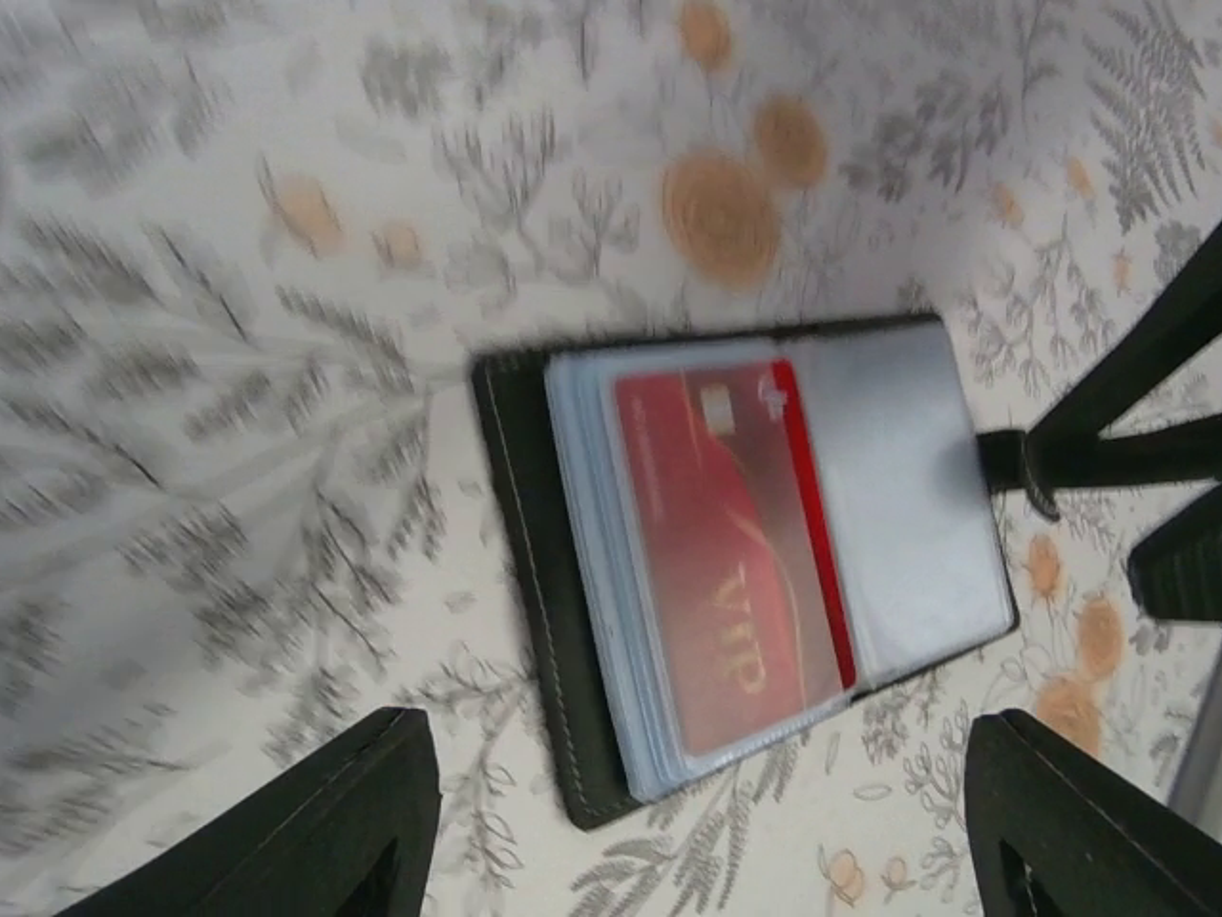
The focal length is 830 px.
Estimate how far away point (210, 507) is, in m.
0.15
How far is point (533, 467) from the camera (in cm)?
17.8
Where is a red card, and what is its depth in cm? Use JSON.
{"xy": [716, 434], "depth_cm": 19.6}
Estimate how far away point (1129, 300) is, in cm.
34.5
